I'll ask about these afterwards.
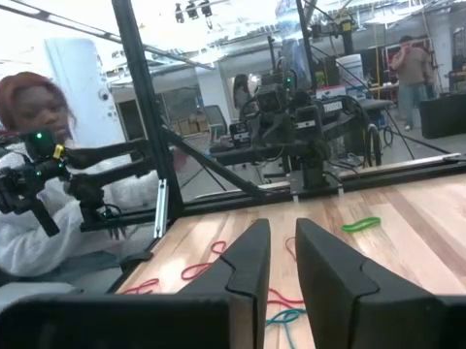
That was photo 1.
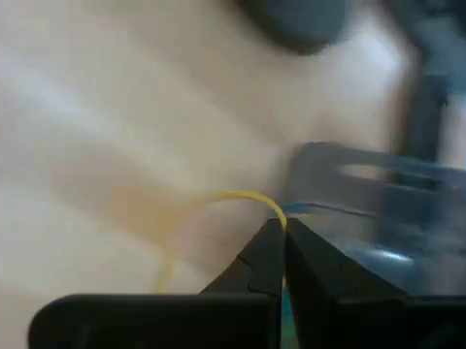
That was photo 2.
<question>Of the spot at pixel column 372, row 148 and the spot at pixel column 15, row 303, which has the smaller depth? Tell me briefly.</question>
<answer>It's the spot at pixel column 15, row 303.</answer>
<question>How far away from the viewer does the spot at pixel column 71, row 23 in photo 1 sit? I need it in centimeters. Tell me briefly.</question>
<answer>Roughly 418.3cm.</answer>
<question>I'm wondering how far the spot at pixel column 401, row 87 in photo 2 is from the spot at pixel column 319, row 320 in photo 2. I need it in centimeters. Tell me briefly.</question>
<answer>Just about 37.9cm.</answer>
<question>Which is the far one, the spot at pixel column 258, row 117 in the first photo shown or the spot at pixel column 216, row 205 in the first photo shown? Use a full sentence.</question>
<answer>That's the spot at pixel column 216, row 205 in the first photo shown.</answer>
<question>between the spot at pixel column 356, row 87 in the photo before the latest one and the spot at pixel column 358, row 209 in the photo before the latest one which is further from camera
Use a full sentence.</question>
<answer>The spot at pixel column 356, row 87 in the photo before the latest one is more distant.</answer>
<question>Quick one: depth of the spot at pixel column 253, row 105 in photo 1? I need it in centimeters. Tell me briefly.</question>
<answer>I'd say 67.7cm.</answer>
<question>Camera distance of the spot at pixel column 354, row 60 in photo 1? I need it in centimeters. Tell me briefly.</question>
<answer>The depth is 149.5cm.</answer>
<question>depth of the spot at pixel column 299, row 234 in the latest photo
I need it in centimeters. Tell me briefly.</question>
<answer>9.0cm or so.</answer>
